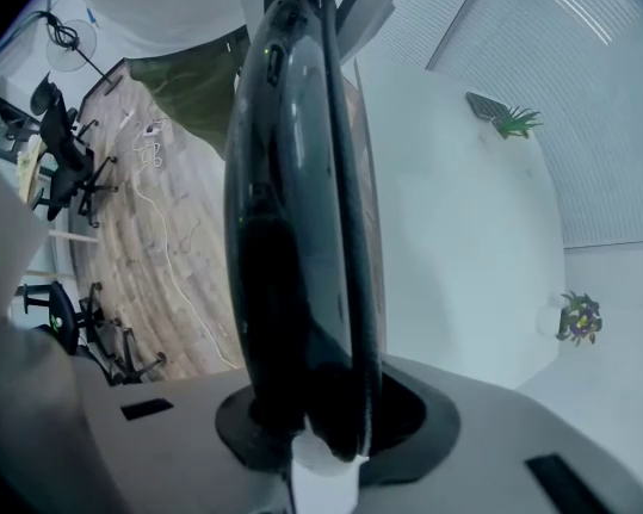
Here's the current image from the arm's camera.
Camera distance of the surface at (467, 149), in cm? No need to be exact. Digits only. 26
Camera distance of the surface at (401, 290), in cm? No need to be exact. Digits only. 24
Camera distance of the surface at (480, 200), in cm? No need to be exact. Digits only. 25
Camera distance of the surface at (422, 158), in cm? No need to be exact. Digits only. 25
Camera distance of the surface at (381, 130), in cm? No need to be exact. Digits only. 26
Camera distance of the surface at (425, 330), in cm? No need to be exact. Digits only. 23
